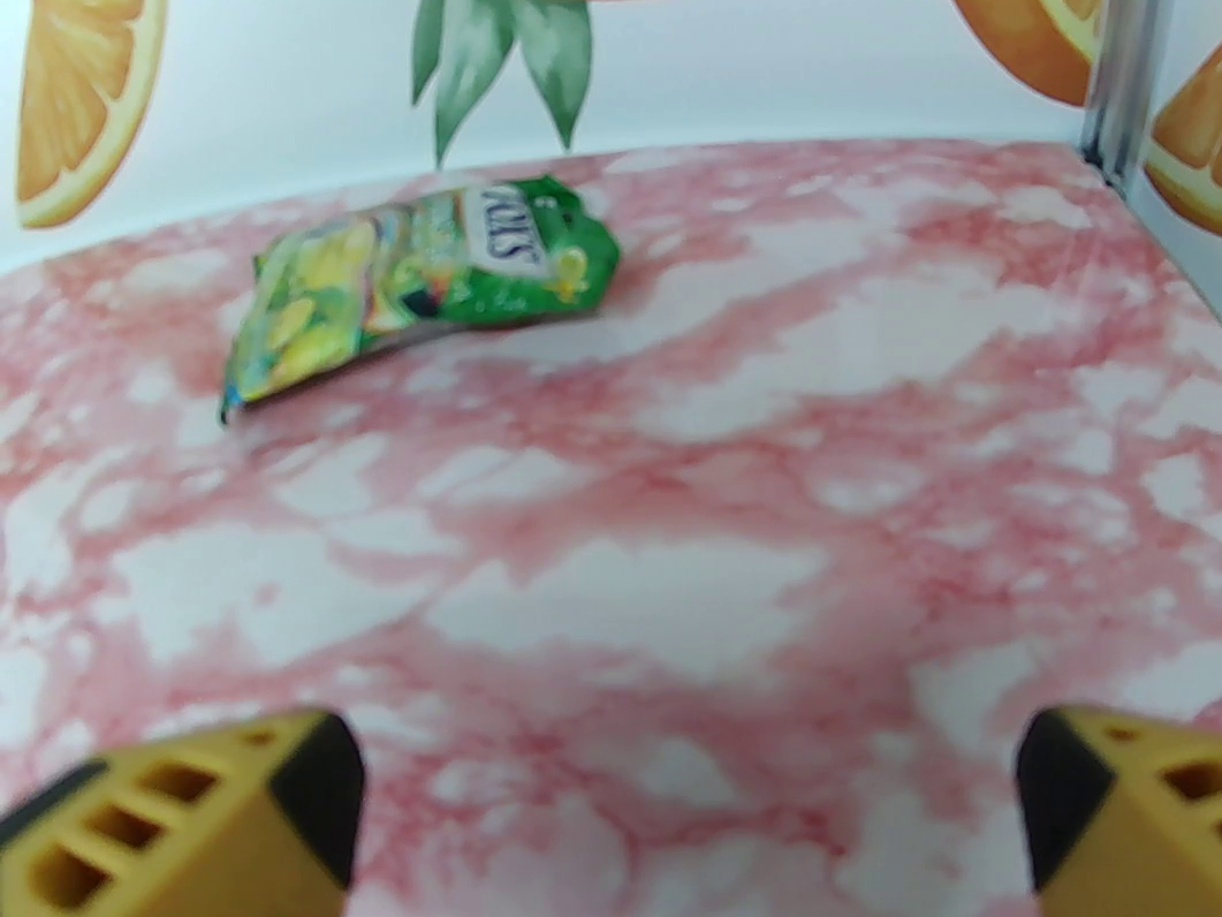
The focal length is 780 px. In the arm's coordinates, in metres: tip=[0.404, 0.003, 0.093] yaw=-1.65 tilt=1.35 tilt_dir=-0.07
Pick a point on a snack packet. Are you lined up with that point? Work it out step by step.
Snack packet: pixel (484, 255)
Going straight down, the gripper lands at: (713, 903)
Gap right in the image ≈ -0.080 m
Gap up in the image ≈ 0.208 m
Image right, in the arm's axes = (cos(yaw), sin(yaw)) = (cos(-1.65), sin(-1.65)) = (-0.079, -0.997)
Image up, in the arm's axes = (-sin(yaw), cos(yaw)) = (0.997, -0.079)
Move = gap right * image right + gap up * image up = -0.080 * (-0.079, -0.997) + 0.208 * (0.997, -0.079) = (0.214, 0.063) m
New position = tip + move = (0.404, 0.003) + (0.214, 0.063) = (0.618, 0.066) m
Length of the move = sqrt(0.214^2 + 0.063^2) = 0.223 m
Lined up (within 0.02 m)? 0.223 >= 0.02, so no
